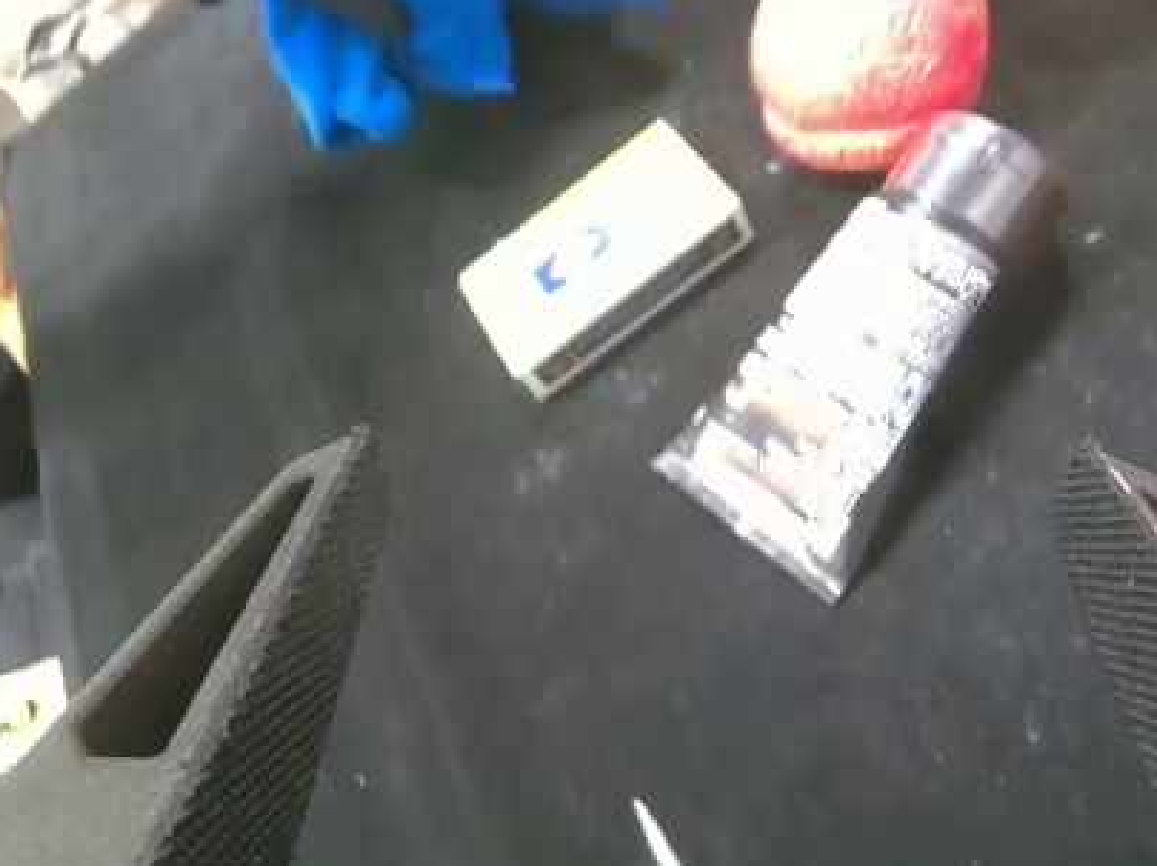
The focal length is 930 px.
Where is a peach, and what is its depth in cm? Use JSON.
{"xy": [869, 61], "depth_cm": 26.7}
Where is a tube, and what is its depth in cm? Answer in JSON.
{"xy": [867, 401], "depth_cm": 25.0}
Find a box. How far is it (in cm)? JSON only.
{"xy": [598, 250], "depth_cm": 33.1}
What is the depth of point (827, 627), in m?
0.254
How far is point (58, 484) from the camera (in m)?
0.446
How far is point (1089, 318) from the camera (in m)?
0.258
